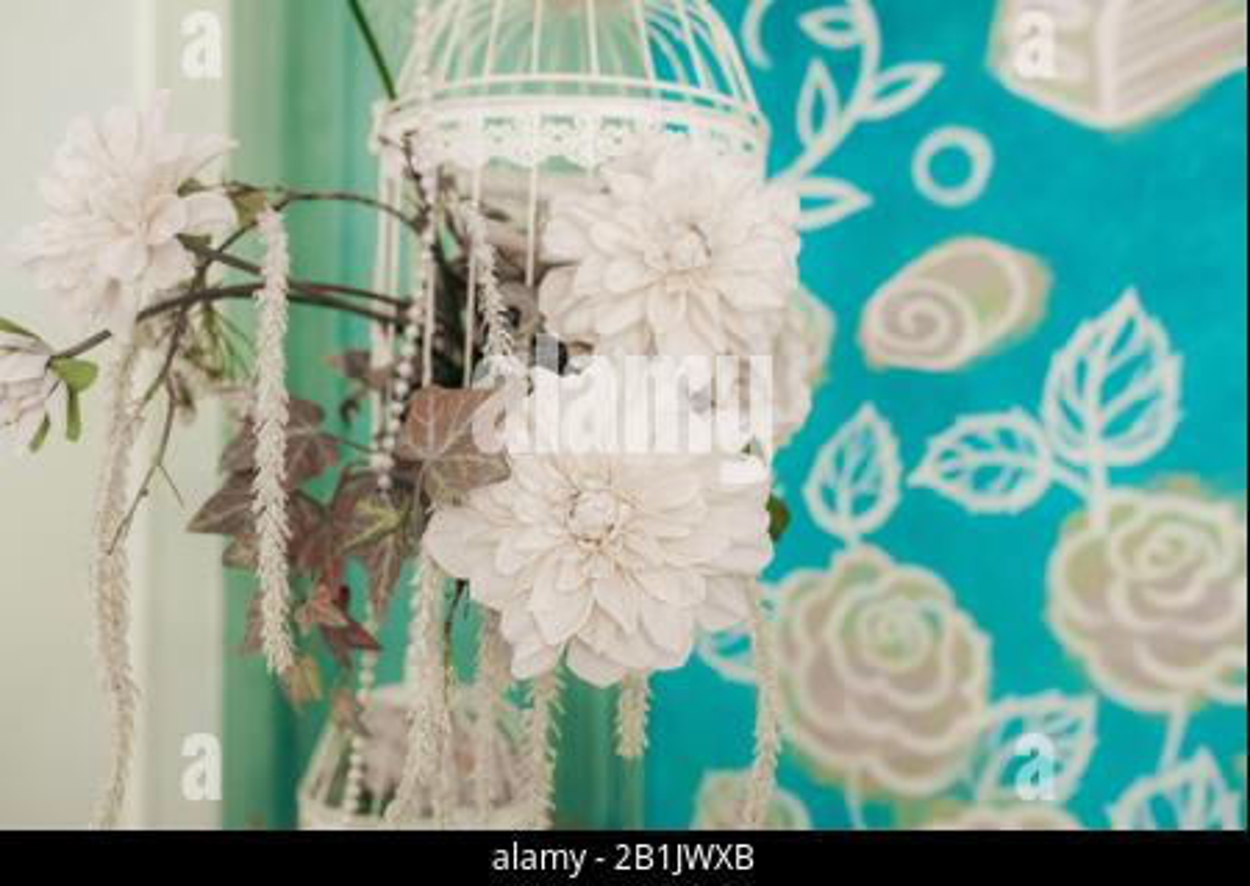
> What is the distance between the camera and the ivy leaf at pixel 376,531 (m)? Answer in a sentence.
Its depth is about 0.707 m.
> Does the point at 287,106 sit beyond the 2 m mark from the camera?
no
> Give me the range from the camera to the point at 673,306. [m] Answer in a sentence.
It's about 0.695 m away.
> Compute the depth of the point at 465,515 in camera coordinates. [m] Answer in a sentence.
That's 0.679 m.
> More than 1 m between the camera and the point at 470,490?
no
